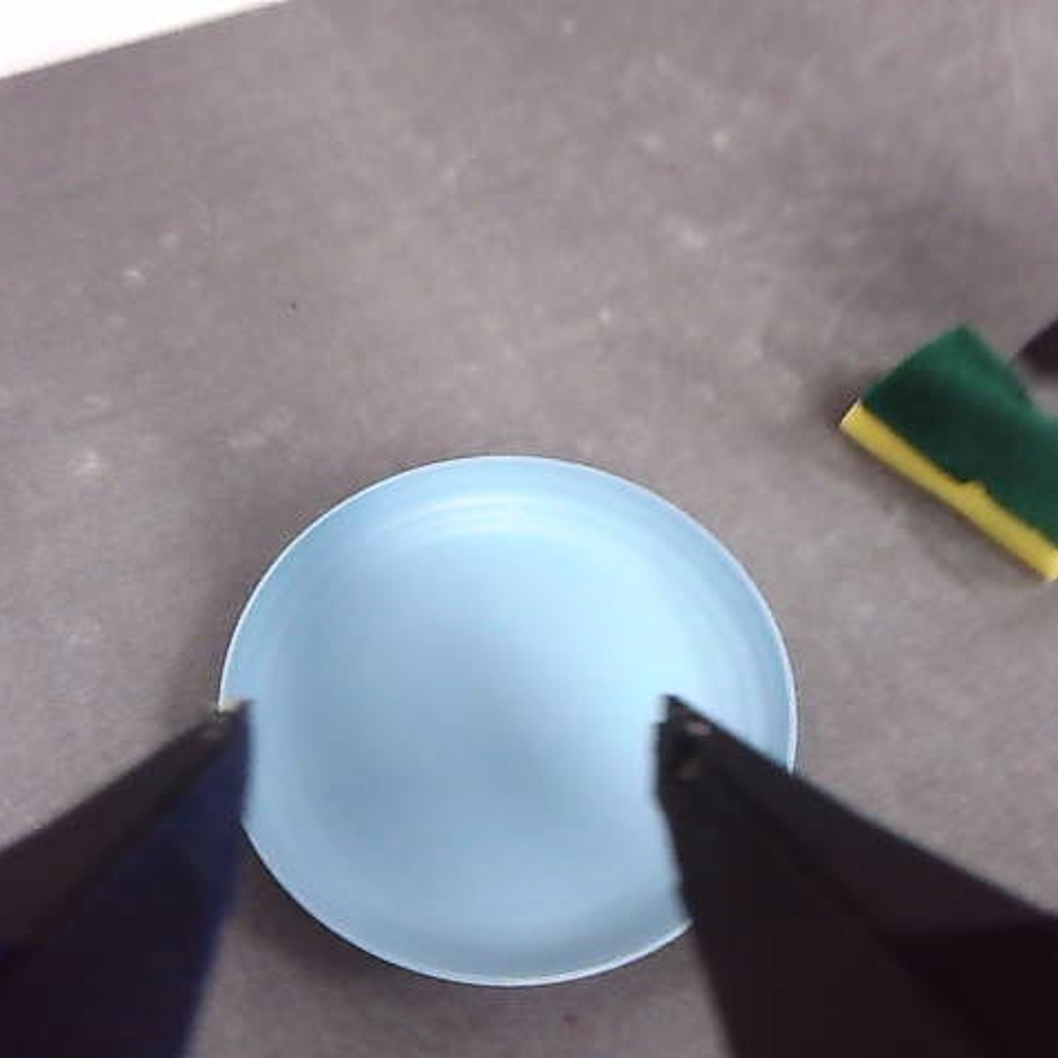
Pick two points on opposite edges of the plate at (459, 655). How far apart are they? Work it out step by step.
Actual span ≈ 19.9 cm
Opposite edges: (354, 941), (640, 489)
Span in the image = sqrt((640 - 354)^2 + (941 - 489)^2) = 535 px
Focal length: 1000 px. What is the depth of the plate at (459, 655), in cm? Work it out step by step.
Depth = focal length * actual span / span in the image = 1000 * 19.9 / 535 = 37.2 cm
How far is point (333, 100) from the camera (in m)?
0.603
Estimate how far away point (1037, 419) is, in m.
0.390
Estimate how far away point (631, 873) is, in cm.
33.0
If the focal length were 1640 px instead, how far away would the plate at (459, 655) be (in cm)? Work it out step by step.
Depth = focal length * actual span / span in the image = 1640 * 19.9 / 535 = 61.0 cm
